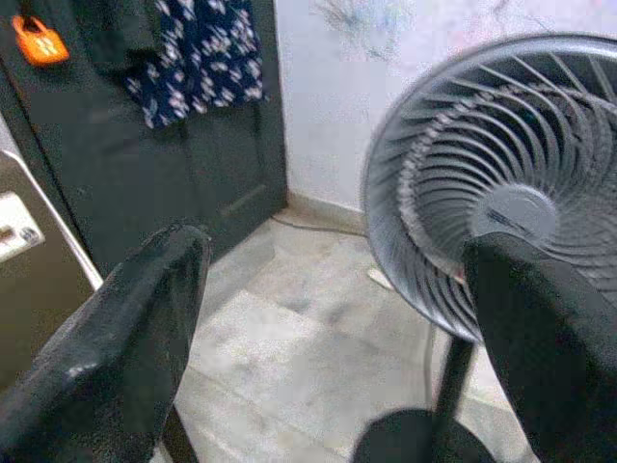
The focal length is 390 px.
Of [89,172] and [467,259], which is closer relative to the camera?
[467,259]

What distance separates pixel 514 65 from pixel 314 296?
90.9 centimetres

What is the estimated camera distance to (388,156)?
339 mm

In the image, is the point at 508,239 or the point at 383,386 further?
the point at 383,386

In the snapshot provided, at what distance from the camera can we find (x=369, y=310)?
1067 millimetres

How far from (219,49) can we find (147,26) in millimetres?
265

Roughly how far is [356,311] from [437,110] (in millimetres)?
823

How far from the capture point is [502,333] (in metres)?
0.084

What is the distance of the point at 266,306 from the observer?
1.096 m

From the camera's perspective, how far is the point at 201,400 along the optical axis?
884 mm

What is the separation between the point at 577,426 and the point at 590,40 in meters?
0.279

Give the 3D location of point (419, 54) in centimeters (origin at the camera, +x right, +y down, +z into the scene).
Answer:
(29.5, -46.0, 102.7)

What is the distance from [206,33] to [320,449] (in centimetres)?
97.3

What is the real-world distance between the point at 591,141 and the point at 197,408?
876mm

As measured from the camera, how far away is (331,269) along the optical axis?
1205mm

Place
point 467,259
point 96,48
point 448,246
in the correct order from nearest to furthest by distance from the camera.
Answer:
point 467,259, point 448,246, point 96,48

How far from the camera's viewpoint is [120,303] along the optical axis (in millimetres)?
63

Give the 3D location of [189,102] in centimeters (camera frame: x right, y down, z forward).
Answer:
(-28.8, -30.8, 95.3)

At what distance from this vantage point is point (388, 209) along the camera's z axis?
363 mm

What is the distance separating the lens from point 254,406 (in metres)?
0.866

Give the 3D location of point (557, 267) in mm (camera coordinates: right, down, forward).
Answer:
(47, 7, 74)

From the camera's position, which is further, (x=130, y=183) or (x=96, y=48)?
(x=130, y=183)

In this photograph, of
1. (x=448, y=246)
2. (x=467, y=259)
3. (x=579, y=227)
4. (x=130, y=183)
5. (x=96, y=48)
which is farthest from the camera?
(x=130, y=183)
